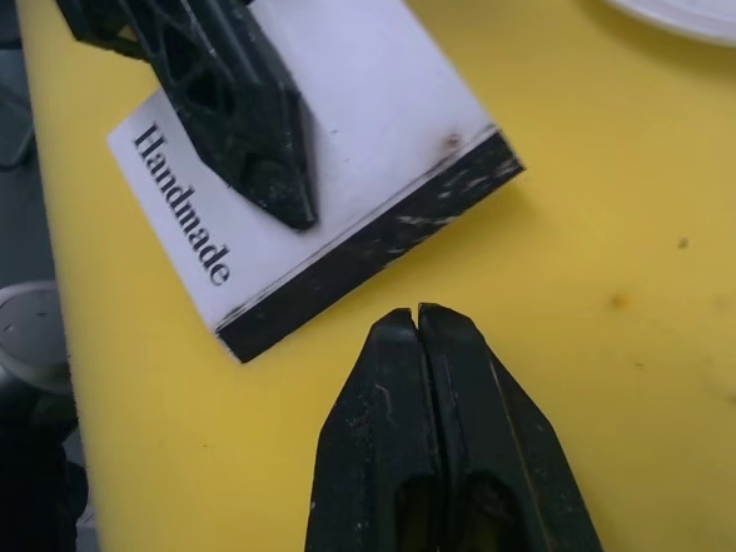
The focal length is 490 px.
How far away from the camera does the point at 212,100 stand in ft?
0.379

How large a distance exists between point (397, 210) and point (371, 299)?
23mm

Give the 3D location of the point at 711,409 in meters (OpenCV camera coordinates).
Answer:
(0.073, 0.029, 0.103)

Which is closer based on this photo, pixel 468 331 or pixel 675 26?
pixel 468 331

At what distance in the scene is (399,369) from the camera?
0.072 m

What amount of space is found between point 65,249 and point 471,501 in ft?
0.464

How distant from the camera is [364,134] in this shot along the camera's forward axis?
11.7 cm

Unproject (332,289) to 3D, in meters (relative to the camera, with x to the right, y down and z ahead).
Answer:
(-0.009, 0.003, 0.122)

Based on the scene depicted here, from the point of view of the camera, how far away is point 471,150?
109mm

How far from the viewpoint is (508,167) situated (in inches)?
4.36

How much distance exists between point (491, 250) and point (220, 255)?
0.068 metres

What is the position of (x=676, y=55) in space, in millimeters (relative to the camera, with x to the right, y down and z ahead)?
(89, -63, 137)

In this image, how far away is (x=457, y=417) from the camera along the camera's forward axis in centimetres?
6.6

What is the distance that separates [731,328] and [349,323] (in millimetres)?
87

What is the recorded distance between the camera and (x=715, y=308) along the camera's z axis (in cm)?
11.0

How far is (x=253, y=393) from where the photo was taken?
120 millimetres

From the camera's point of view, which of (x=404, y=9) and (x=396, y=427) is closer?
(x=396, y=427)

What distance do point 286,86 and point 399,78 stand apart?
27mm

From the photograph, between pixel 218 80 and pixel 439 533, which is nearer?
pixel 439 533

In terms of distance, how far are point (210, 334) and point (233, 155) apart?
0.046 metres

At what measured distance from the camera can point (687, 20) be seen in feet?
0.428
